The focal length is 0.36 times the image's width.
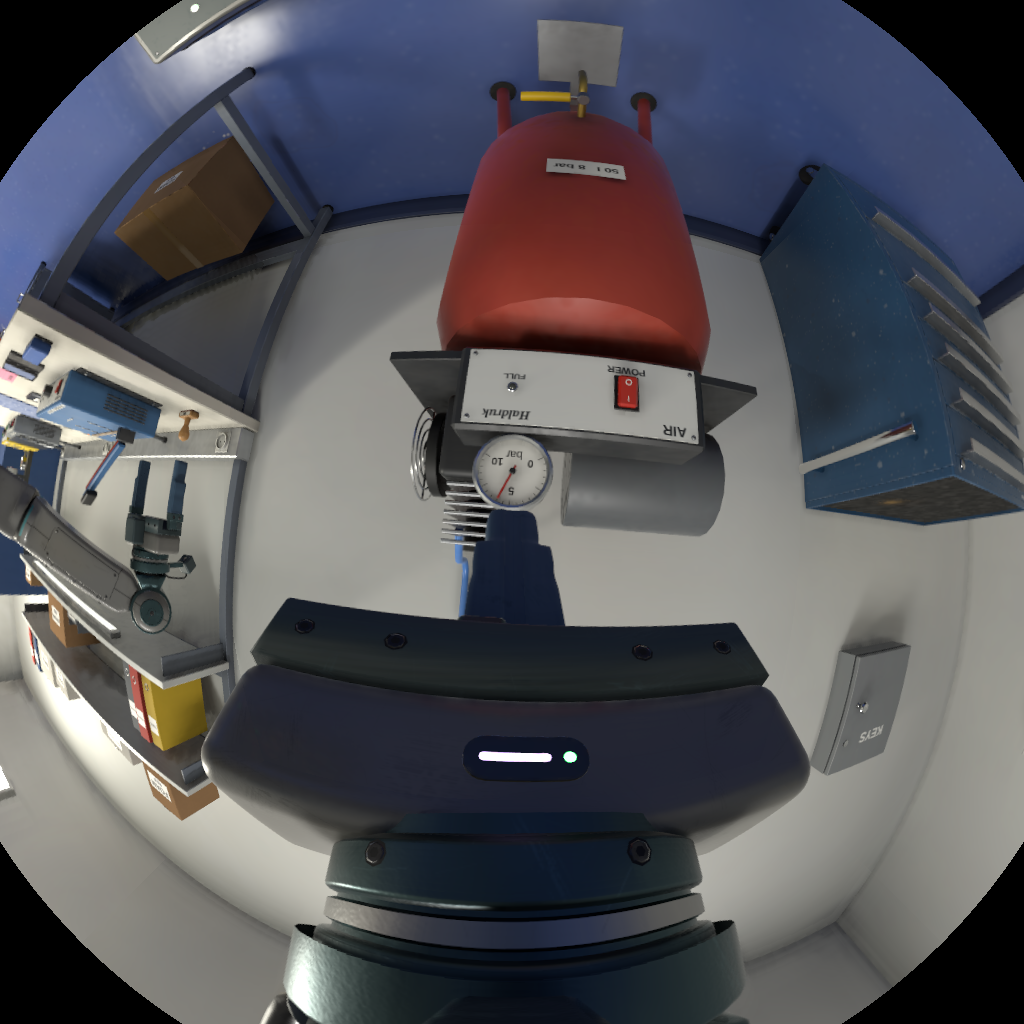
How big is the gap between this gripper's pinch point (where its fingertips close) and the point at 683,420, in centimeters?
23.6

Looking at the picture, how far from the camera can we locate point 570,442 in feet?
1.10

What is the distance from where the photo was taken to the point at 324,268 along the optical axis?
0.90 metres

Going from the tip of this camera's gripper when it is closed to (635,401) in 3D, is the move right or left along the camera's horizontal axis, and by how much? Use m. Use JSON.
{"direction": "right", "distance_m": 0.111}

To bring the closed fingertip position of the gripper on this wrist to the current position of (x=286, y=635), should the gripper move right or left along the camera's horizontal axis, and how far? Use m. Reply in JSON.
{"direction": "left", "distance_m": 0.046}

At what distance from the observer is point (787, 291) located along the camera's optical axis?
71.7 centimetres

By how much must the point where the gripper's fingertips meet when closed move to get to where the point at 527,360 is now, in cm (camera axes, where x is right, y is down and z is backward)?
(1.5, -15.0, -16.0)

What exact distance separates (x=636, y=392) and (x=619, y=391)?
16 millimetres

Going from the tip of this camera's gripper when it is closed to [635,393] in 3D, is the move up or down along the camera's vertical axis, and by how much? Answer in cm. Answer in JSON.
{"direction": "up", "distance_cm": 11.4}

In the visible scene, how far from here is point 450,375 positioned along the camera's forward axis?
0.40 meters

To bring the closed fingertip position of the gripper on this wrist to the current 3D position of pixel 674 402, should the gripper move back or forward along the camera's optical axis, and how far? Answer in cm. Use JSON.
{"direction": "forward", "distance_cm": 14.8}

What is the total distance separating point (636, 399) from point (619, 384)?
20mm

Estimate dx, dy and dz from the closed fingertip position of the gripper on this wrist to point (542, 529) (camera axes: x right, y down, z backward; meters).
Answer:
(0.064, 0.029, -0.602)

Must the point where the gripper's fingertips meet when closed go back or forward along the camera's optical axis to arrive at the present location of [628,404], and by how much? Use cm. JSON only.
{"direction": "forward", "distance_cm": 14.3}

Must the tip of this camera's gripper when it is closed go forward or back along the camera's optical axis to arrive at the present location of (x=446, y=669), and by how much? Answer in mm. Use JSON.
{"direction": "back", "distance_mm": 101}

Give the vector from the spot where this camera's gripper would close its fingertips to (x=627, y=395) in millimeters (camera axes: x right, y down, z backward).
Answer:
(104, -112, -143)

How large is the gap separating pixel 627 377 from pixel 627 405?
27 millimetres

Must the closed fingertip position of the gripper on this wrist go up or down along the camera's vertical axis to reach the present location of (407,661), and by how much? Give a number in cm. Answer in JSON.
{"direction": "down", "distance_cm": 2.0}

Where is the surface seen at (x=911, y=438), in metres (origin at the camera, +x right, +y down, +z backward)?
(0.714, -0.131, -0.364)

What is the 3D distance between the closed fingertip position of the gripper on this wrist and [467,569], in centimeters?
59.2
